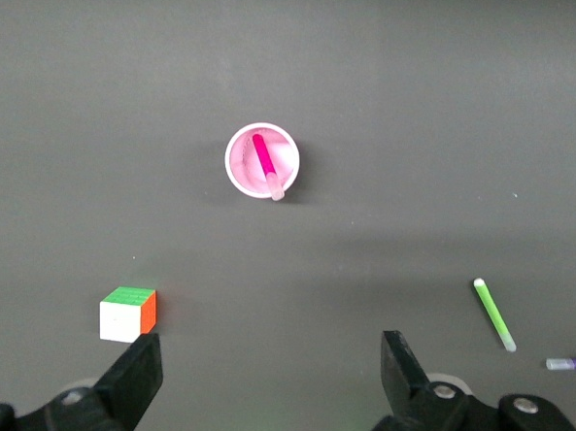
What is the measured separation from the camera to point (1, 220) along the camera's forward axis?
59.9cm

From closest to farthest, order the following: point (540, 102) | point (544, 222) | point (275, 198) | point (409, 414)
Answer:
point (409, 414) < point (275, 198) < point (540, 102) < point (544, 222)

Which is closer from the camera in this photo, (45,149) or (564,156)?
(564,156)

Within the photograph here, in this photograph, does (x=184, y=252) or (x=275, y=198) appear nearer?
(x=275, y=198)

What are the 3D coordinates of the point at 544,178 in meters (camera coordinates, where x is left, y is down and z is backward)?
(-0.372, -0.054, -0.533)

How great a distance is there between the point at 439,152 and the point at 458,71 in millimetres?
113

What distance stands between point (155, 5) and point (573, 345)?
0.809 metres

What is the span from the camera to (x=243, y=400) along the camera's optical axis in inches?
25.31

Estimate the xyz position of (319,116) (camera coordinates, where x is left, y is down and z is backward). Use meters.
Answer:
(-0.044, -0.140, -0.535)

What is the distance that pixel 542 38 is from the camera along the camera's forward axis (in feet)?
1.622

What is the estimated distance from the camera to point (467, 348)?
596mm

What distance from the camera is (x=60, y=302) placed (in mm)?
624

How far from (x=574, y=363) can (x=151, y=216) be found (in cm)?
70.5

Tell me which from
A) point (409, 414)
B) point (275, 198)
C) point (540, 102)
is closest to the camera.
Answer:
point (409, 414)

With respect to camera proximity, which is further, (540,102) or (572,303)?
(572,303)

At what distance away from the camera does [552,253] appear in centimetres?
55.5

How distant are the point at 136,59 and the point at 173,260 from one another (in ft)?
0.986

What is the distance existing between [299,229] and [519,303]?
14.25 inches

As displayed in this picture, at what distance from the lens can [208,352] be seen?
2.057ft

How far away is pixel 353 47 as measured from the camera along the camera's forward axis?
1.681ft

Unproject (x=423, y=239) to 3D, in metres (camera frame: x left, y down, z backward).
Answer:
(-0.205, 0.036, -0.563)

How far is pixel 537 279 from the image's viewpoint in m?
0.565

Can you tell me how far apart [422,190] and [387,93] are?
0.487 feet
